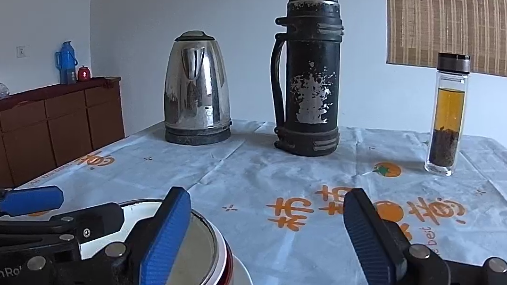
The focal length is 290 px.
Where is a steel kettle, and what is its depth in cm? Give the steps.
Position in the image: (195, 101)
Opposite edges: (164, 89), (227, 86)
Size in pixels = sqrt((227 - 164)^2 + (89 - 86)^2) = 63 px
Real size ≈ 14.7 cm
Distance from the camera = focal length * real size / size in pixels = 290 * 14.7 / 63 = 67.7 cm
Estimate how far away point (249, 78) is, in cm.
193.8
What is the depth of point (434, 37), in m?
1.563
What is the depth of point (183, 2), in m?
1.970
